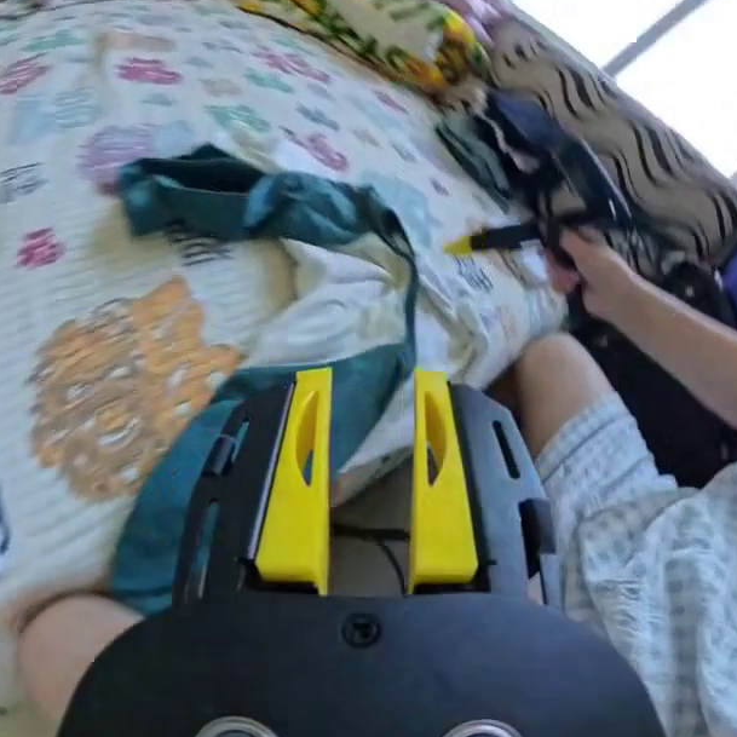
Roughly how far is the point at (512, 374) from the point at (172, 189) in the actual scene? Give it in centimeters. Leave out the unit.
77.9
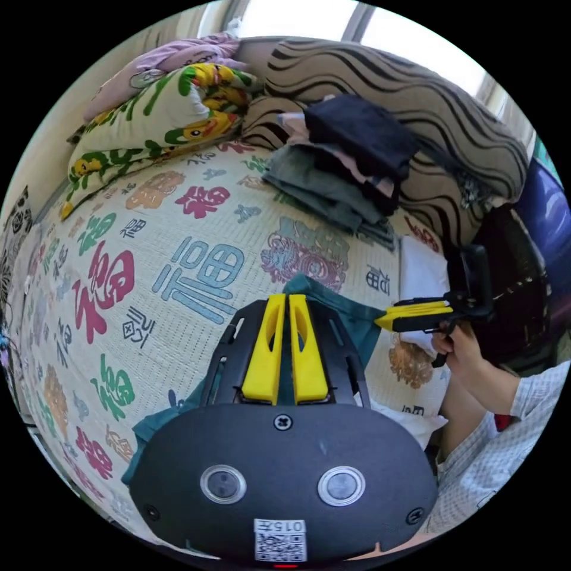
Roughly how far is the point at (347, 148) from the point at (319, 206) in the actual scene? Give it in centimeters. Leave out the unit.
19.2
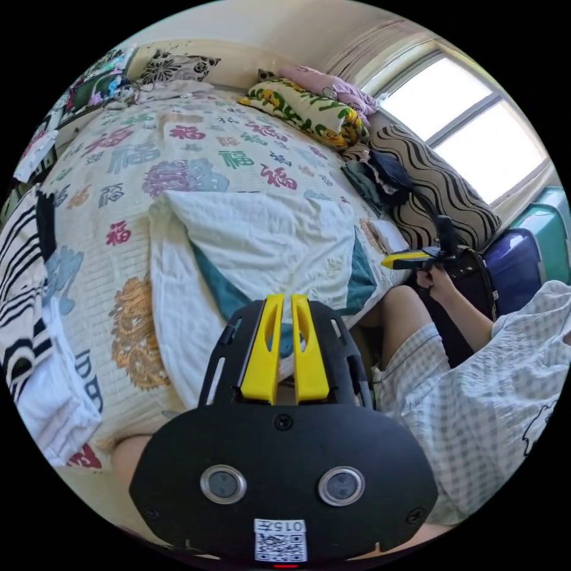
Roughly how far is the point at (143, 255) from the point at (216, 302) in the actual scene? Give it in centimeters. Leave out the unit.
18.6
